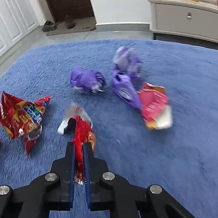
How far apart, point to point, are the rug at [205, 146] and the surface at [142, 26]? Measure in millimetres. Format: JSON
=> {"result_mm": 1514}
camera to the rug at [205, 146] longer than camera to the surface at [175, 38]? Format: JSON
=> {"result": false}
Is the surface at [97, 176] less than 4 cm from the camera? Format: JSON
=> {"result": false}
